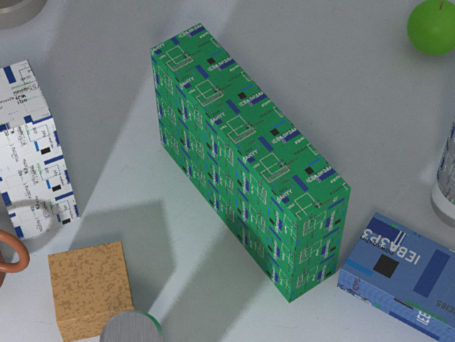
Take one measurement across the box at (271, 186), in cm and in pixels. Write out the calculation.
Actual span ≈ 27.9 cm
Edge pixels: (158, 45), (336, 266)
Span in pixels = √((336 − 158)² + (266 − 45)²) = 284 px
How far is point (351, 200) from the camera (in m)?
1.013
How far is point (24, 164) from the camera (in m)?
0.891
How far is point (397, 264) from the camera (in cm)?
92.6
